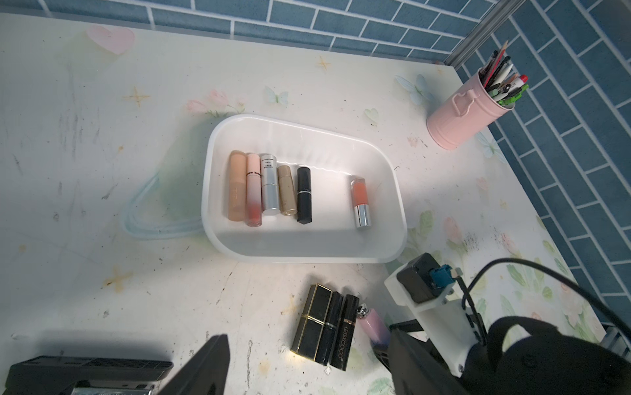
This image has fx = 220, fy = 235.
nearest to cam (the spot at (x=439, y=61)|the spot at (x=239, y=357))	The spot at (x=239, y=357).
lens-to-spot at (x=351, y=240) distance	33.0 centimetres.
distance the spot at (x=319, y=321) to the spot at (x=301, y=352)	3.6 centimetres.
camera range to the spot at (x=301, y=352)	24.1 centimetres.
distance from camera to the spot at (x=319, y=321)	25.8 centimetres.
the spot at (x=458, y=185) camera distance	46.7 centimetres.
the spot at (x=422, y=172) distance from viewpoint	43.9 centimetres.
